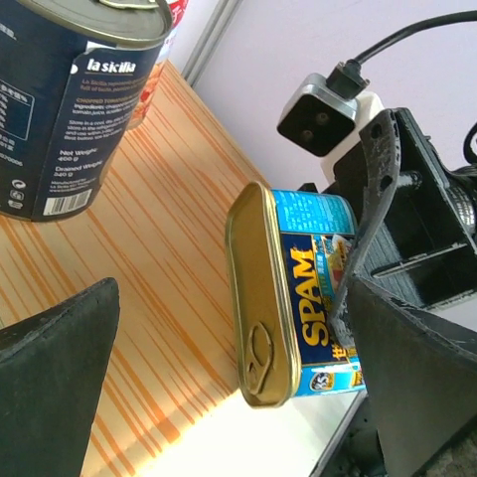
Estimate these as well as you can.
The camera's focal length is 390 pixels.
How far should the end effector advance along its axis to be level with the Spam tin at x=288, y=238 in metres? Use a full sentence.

The approach depth from the fingertips to the Spam tin at x=288, y=238 is about 0.032 metres.

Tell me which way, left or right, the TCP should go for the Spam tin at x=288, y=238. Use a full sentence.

The Spam tin at x=288, y=238 lies to the gripper's right.

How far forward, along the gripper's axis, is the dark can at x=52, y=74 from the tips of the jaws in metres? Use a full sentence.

Along the gripper's pointing direction, the dark can at x=52, y=74 lies ahead of the fingertips by 0.049 metres.

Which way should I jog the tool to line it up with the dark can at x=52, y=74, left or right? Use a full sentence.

With the gripper as reference, the dark can at x=52, y=74 sits to the left.

